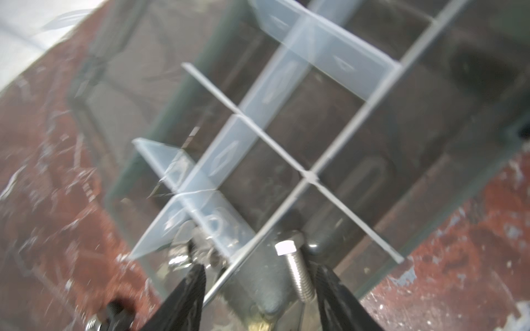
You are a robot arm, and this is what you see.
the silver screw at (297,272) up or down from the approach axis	down
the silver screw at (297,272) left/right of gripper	right
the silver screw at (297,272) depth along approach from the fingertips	3 centimeters
